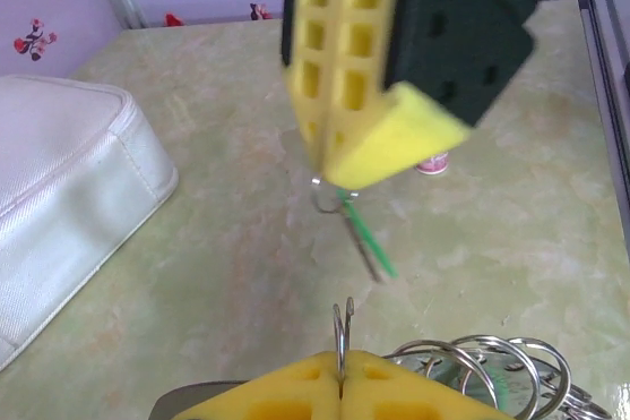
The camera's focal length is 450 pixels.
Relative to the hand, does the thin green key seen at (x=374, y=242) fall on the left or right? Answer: right
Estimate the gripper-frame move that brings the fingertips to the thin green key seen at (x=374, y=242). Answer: 0.024 m to the right, 0.115 m down, 0.213 m forward
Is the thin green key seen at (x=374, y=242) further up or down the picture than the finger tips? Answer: up
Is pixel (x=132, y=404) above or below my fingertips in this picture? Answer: below
